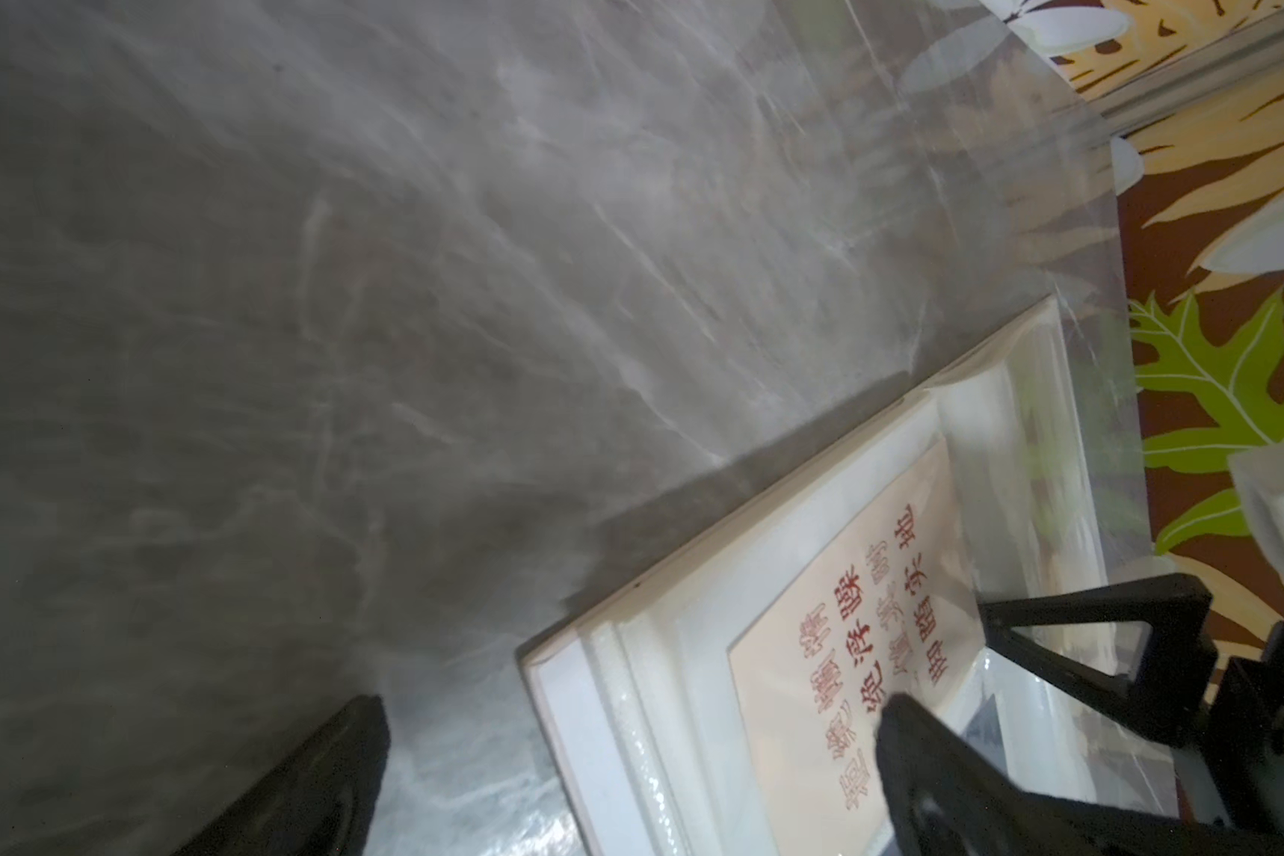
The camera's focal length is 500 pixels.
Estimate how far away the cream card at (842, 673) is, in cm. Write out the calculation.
Real size: about 14.9 cm
Edges: (767, 810), (951, 476)
Size in the image = sqrt((951 - 767)^2 + (810 - 476)^2) = 381 px
Distance = focal length * real size / size in the image = 500 * 14.9 / 381 = 19.6 cm
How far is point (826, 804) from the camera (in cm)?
16.5
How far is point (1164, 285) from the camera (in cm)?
48.6
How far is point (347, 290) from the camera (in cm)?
10.1
